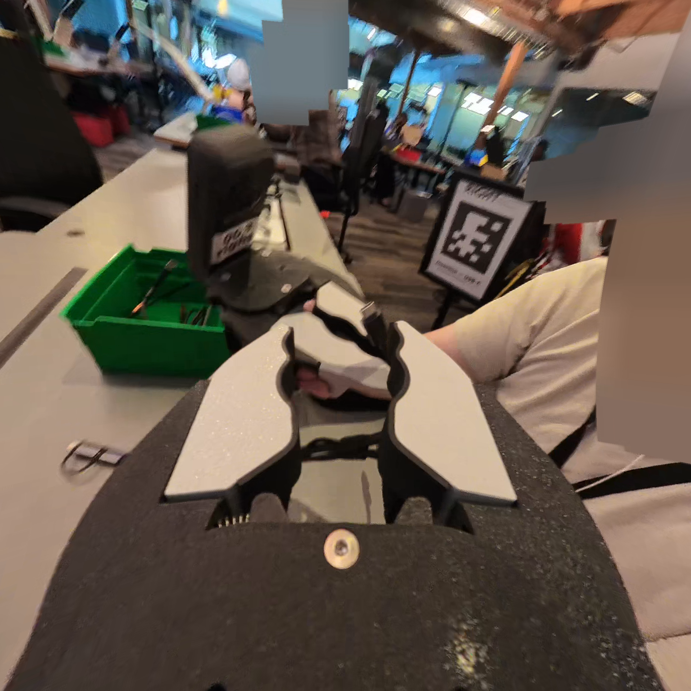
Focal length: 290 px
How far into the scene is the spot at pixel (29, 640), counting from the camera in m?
0.04
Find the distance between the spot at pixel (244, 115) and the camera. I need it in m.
1.92
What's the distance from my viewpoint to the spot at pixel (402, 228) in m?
3.98
